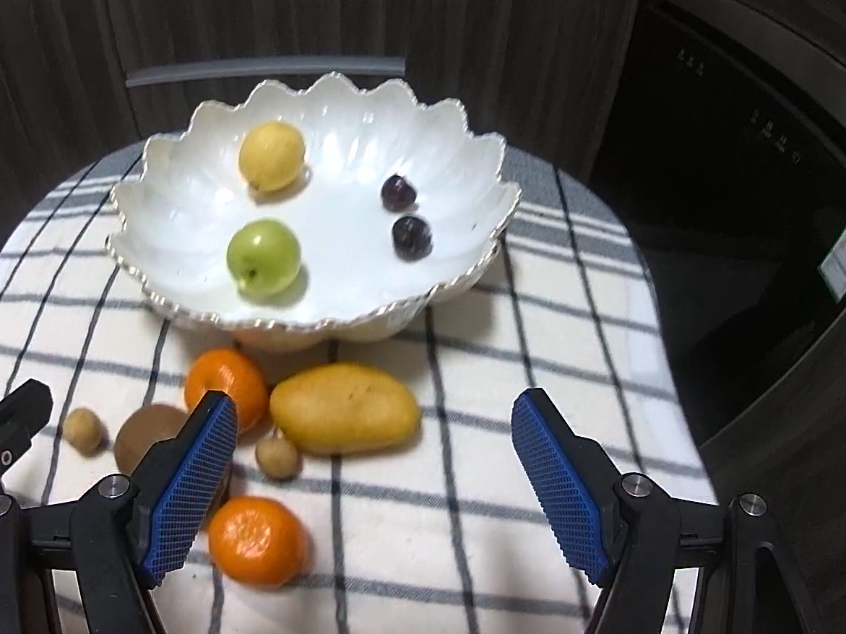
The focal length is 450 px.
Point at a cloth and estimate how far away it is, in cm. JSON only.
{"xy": [441, 598], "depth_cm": 17.1}
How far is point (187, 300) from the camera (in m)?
0.27
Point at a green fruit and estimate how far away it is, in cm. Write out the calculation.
Position in the image: (264, 258)
Edge pixels: (247, 224), (281, 291)
Size in the image = √((281 - 247)² + (291 - 224)²) = 75 px
Physical size ≈ 4.6 cm
Distance = focal length × physical size / size in the image = 450 × 4.6 / 75 = 27.6 cm
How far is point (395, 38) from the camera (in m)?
0.71
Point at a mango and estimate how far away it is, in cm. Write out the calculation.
Position in the image: (344, 405)
Edge pixels: (272, 418), (414, 398)
Size in the image = √((414 - 272)² + (418 - 398)²) = 143 px
Physical size ≈ 7.3 cm
Distance = focal length × physical size / size in the image = 450 × 7.3 / 143 = 23.0 cm
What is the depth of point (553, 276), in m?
0.32
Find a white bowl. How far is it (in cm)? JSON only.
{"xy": [180, 216], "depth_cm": 32.6}
